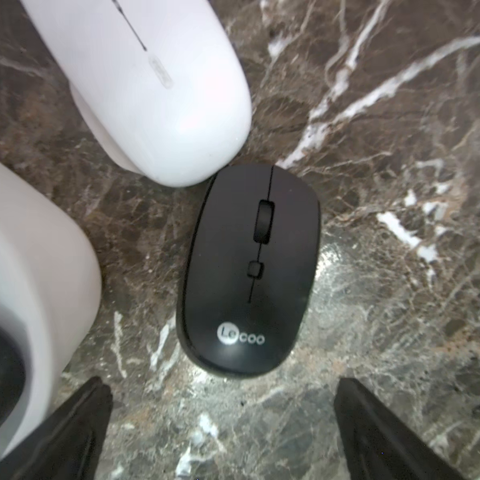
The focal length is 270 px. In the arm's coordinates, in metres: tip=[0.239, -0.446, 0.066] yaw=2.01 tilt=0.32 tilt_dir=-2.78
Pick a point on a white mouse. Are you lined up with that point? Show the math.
White mouse: at (144, 55)
Going straight down, the gripper lands at: (221, 358)
Gap right in the image ≈ -0.027 m
Gap up in the image ≈ 0.108 m
Image right, in the arm's axes = (cos(yaw), sin(yaw)) = (cos(2.01), sin(2.01)) = (-0.425, 0.905)
Image up, in the arm's axes = (-sin(yaw), cos(yaw)) = (-0.905, -0.425)
Move = gap right · image right + gap up · image up = -0.027 · (-0.425, 0.905) + 0.108 · (-0.905, -0.425) = (-0.086, -0.070) m
Target = tip + move = (0.239, -0.446) + (-0.086, -0.070) = (0.153, -0.516) m
Distance to move = √((-0.086)² + (-0.070)²) = 0.111 m
Lined up (within 0.02 m)? 0.111 ≥ 0.02, so no
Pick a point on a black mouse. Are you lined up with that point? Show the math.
Black mouse: at (253, 252)
Going straight down, the gripper lands at: (221, 358)
Gap right in the image ≈ 0.013 m
Gap up in the image ≈ 0.041 m
Image right, in the arm's axes = (cos(yaw), sin(yaw)) = (cos(2.01), sin(2.01)) = (-0.425, 0.905)
Image up, in the arm's axes = (-sin(yaw), cos(yaw)) = (-0.905, -0.425)
Move = gap right · image right + gap up · image up = 0.013 · (-0.425, 0.905) + 0.041 · (-0.905, -0.425) = (-0.043, -0.006) m
Target = tip + move = (0.239, -0.446) + (-0.043, -0.006) = (0.196, -0.452) m
Distance to move = √((-0.043)² + (-0.006)²) = 0.043 m
Lined up (within 0.02 m)? 0.043 ≥ 0.02, so no
